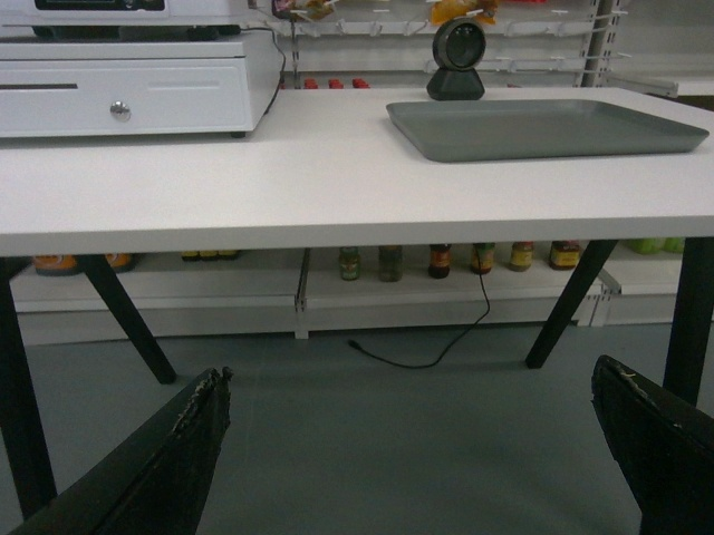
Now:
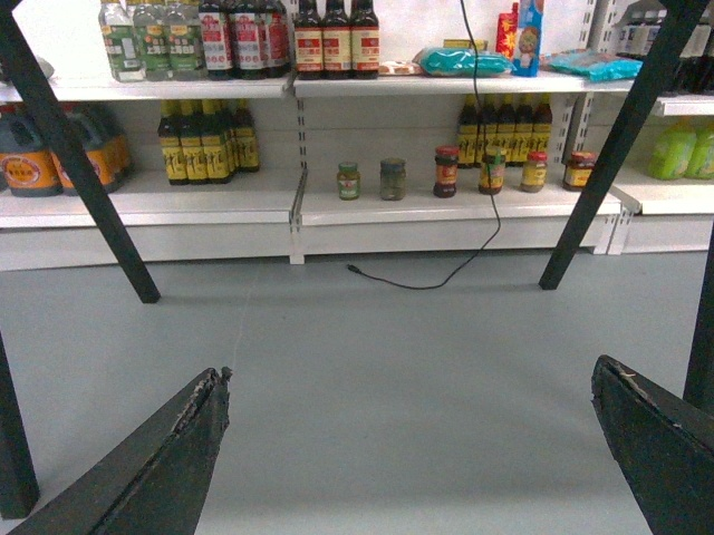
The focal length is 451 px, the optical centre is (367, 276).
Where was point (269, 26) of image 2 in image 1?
hidden
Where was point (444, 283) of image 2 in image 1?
[438, 360]
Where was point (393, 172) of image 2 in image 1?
[390, 258]
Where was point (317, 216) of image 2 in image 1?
[320, 300]
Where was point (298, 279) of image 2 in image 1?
[302, 356]
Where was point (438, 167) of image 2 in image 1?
[433, 252]
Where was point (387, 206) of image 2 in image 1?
[385, 289]
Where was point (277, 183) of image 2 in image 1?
[282, 260]
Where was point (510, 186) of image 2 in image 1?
[500, 263]
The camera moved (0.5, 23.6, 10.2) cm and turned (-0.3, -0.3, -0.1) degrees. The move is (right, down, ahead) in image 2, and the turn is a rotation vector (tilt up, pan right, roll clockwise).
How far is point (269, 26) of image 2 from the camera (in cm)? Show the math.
Same point in image 1: hidden, so can't triangulate
Depth by eye ≈ 121.1 cm
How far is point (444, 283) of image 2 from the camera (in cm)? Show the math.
Same point in image 1: (438, 360)
Lens distortion: small
With the camera's turn undone = (438, 360) rotated by (0.3, 0.3, 0.1) degrees = (440, 358)
Parallax in y = 358 - 283 = 75 px
Pixels from centre = 358 - 276 = 82 px
Depth = (focal length · move down - pixels from centre · move ahead) / parallax = (451 · 23.6 - 82 · 10.2) / 75 = (10643.6 - 836.4) / 75 = 9807.2 / 75 = 130.8 cm
